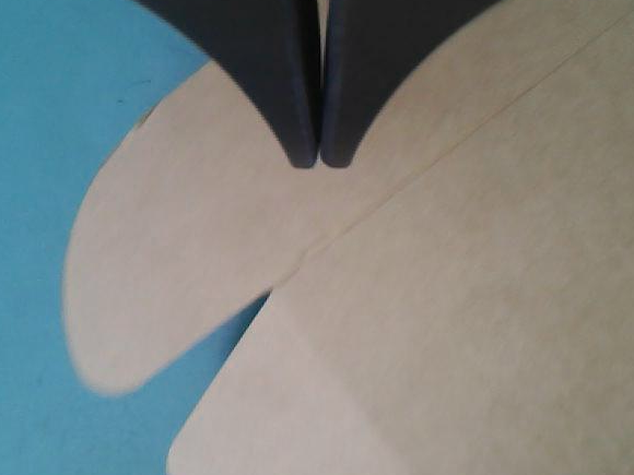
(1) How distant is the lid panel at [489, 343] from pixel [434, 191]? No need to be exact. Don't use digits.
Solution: nine centimetres
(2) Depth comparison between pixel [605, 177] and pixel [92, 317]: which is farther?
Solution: pixel [92, 317]
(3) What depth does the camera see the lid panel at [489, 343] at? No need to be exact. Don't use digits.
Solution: thirty centimetres
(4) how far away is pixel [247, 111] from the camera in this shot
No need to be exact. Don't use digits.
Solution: twenty-nine centimetres
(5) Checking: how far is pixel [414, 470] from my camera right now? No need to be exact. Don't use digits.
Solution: thirty-two centimetres
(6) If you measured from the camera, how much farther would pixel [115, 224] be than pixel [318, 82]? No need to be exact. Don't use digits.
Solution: twenty-one centimetres
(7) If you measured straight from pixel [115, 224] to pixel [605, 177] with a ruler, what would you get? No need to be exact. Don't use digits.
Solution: twenty-seven centimetres
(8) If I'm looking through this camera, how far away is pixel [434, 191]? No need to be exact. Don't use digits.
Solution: twenty-nine centimetres
